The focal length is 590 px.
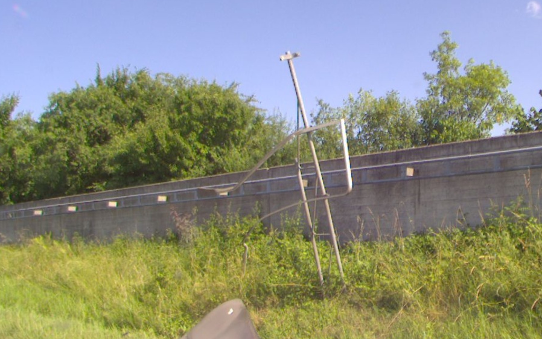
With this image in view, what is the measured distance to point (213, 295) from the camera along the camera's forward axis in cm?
1072

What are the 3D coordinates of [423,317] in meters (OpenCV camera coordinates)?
(1.95, 1.82, 7.29)

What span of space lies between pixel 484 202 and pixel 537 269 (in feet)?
6.82

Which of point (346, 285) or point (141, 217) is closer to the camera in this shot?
point (346, 285)

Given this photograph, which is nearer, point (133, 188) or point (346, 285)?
point (346, 285)

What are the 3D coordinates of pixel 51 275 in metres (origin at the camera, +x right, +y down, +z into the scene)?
(-5.72, 2.73, 16.50)

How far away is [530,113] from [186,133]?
1002 centimetres

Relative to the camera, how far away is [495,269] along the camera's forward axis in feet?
24.1

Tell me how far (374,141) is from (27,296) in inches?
363

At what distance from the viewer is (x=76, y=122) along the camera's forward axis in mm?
20762

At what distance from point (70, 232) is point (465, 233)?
14.0 m

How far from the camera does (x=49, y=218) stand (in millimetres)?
20689

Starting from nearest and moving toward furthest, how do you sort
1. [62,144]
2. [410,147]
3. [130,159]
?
[410,147], [130,159], [62,144]

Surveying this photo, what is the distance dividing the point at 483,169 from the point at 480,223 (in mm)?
803

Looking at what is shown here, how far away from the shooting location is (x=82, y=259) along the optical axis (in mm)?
15849

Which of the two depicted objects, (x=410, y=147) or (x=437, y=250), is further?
(x=410, y=147)

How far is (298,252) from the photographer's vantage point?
33.7 feet

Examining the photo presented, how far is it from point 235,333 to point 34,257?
11854 millimetres

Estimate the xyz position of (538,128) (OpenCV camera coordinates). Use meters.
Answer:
(4.56, -0.70, 9.72)

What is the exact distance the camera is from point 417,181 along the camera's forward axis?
31.6 ft

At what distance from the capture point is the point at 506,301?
271 inches

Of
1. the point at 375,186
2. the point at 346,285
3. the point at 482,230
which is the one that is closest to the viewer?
the point at 482,230

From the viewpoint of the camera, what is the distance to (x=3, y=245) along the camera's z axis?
23799mm
